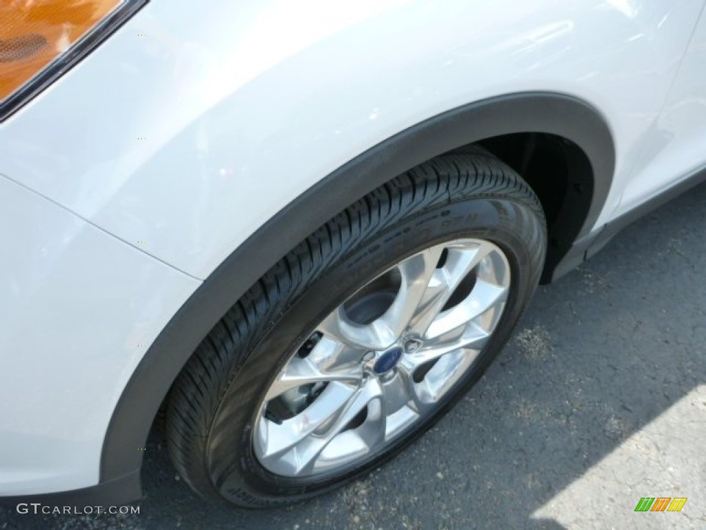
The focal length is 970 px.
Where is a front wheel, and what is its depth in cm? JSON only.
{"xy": [359, 333], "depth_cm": 142.8}
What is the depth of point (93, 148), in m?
1.06
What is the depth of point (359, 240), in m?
1.26
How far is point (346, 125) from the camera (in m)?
1.14
